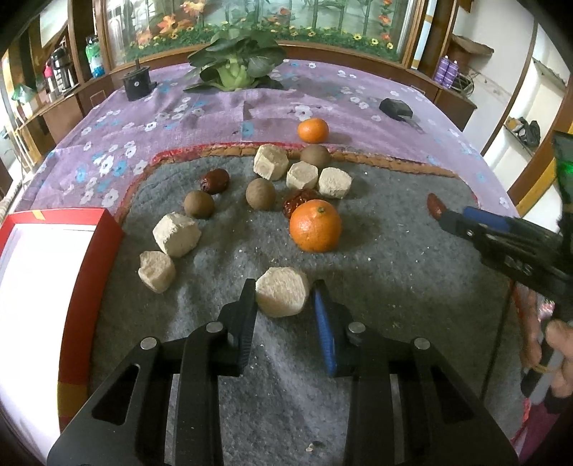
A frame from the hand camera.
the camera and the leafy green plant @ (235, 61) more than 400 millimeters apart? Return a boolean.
false
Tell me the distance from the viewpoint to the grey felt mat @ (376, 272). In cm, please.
It's roughly 14.6 centimeters from the lens.
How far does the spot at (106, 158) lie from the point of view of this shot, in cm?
It's 19.5 centimeters away.
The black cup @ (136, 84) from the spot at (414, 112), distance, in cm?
That's roughly 56.9 centimeters.
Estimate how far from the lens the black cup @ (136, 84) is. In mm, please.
About 290 millimeters.
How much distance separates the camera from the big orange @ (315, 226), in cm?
Looks like 13.0 centimeters.
